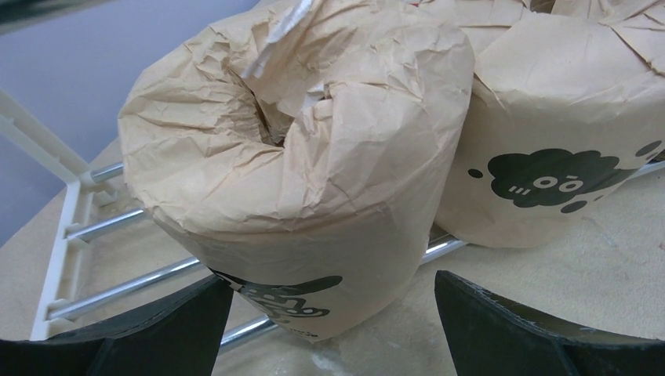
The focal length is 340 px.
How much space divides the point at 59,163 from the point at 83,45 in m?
0.152

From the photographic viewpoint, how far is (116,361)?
66 millimetres

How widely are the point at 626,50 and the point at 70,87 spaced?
41.0cm

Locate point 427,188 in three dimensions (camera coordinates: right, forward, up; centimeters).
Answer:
(2.4, 9.0, 0.1)

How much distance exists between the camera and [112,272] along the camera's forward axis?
243 mm

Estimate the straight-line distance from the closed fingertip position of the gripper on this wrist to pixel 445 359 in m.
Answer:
0.084

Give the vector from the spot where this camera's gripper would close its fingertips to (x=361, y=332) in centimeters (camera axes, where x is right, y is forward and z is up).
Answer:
(1.5, 4.6, -4.3)

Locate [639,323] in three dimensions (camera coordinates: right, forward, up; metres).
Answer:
(0.155, 0.173, -0.068)

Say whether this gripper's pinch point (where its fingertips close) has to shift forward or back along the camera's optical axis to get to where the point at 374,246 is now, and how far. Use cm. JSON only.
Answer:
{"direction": "back", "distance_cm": 5.3}

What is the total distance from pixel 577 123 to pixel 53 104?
399mm

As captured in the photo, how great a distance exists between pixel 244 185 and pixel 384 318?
0.478ft

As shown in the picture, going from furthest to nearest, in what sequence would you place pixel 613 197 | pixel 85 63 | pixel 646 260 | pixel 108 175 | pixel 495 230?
pixel 85 63 → pixel 108 175 → pixel 613 197 → pixel 646 260 → pixel 495 230

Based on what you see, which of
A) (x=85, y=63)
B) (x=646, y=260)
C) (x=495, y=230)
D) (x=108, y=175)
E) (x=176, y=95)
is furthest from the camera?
(x=85, y=63)

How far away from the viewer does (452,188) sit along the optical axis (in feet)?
0.496

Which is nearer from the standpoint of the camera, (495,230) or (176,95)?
(176,95)

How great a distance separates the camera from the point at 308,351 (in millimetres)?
190

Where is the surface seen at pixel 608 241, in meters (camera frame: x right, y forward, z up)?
(0.161, 0.201, -0.029)

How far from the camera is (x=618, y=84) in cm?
9.4

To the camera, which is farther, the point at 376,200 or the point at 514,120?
the point at 514,120

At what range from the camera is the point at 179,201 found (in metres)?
0.082

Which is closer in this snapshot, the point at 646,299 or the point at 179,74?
the point at 179,74

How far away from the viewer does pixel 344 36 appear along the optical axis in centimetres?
10.0

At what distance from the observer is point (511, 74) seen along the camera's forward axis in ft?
0.332

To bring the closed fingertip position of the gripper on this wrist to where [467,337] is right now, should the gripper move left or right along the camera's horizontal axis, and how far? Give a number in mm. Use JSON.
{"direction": "right", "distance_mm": 44}

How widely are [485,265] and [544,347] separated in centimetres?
14.2

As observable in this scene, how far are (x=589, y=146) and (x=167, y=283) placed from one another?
24.3 cm

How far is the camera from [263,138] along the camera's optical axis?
0.107m
